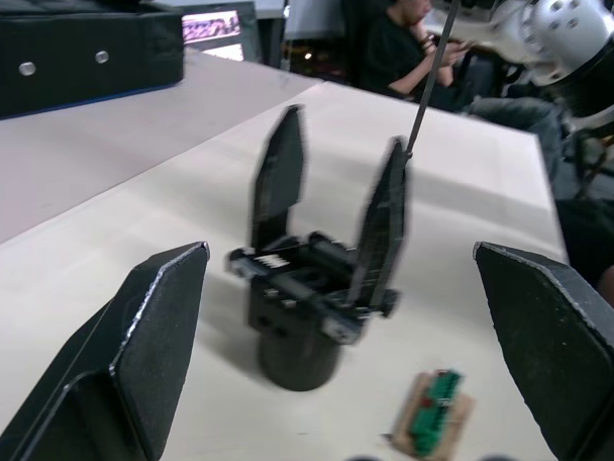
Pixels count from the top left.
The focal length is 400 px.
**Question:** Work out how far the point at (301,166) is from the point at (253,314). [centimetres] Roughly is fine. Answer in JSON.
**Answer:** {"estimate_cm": 7}

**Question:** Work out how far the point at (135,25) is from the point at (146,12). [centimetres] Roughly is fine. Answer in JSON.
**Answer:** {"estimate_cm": 3}

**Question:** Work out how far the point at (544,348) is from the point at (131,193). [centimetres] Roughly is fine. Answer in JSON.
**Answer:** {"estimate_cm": 34}

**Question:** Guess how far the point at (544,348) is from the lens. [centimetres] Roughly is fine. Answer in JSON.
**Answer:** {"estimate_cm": 7}

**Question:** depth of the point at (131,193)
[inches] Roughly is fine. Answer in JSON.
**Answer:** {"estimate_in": 14}

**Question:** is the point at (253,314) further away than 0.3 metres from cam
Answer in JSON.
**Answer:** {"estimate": false}

